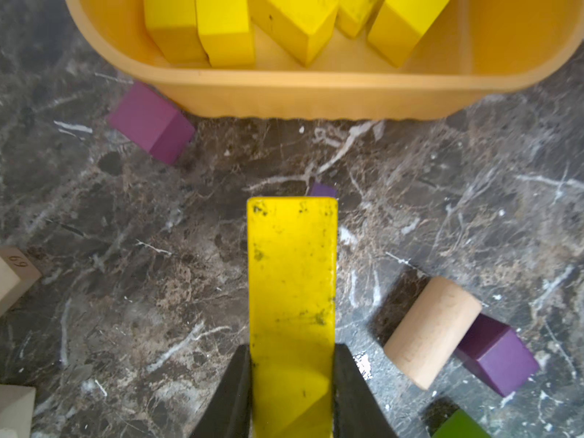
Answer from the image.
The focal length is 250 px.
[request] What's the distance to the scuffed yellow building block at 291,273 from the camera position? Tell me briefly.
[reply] The scuffed yellow building block at 291,273 has a depth from the camera of 0.081 meters.
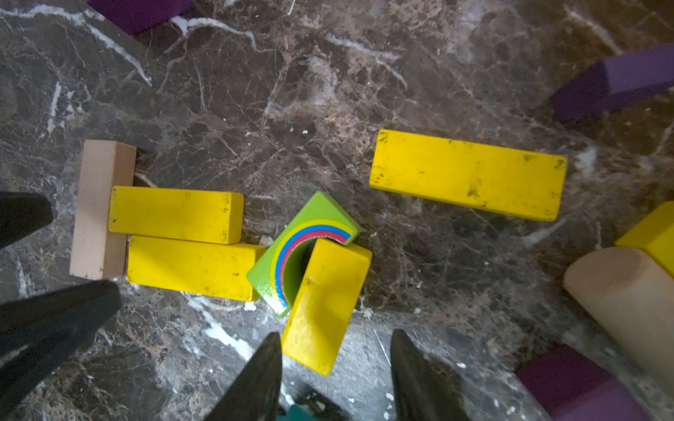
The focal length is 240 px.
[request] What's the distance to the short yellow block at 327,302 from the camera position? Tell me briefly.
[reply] The short yellow block at 327,302 has a depth from the camera of 0.118 meters.
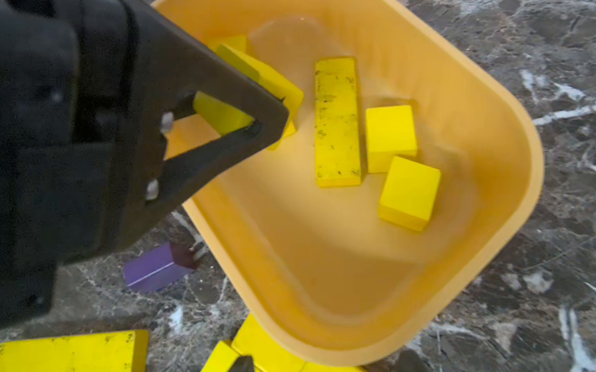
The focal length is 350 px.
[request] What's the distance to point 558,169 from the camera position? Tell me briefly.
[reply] Point 558,169 has a depth from the camera of 0.220 meters.
